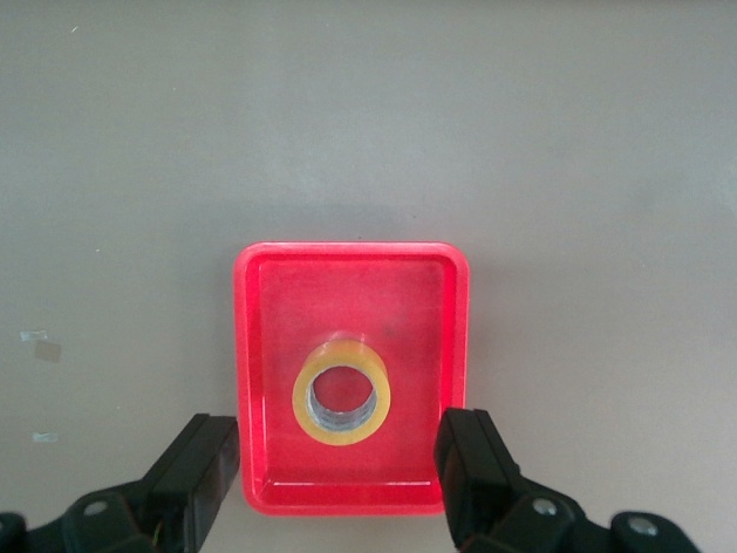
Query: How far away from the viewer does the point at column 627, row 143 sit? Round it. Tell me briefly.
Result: About 52 cm.
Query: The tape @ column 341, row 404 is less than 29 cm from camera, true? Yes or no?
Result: No.
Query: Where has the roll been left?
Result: The roll of tape is lying inside the red tray.
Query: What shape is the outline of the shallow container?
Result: It is a rectangle with rounded corners.
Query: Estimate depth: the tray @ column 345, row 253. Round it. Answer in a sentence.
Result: The tray @ column 345, row 253 sits about 51 cm away.
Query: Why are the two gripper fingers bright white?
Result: The gripper fingers are actually black, not white.
